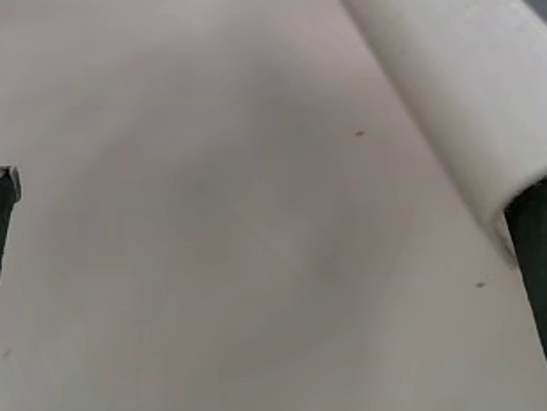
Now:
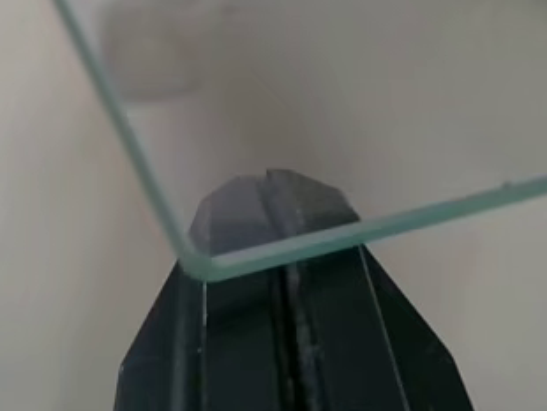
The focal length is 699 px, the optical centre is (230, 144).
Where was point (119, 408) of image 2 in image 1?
on the gripper
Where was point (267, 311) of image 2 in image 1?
on the gripper
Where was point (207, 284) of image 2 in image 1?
on the gripper
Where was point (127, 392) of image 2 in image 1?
on the gripper
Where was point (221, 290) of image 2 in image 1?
on the gripper
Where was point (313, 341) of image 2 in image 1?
on the gripper
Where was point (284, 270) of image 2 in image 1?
on the gripper
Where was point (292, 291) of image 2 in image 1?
on the gripper
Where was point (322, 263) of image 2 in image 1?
on the gripper
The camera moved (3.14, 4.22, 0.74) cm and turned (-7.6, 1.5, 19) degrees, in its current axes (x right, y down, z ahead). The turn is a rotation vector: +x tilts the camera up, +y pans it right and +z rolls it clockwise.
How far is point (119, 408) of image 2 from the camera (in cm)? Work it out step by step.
In image 1: it moves with the camera, so can't triangulate
Estimated depth ≈ 6.3 cm
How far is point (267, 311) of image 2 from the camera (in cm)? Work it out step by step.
In image 1: it moves with the camera, so can't triangulate
Estimated depth ≈ 6.7 cm
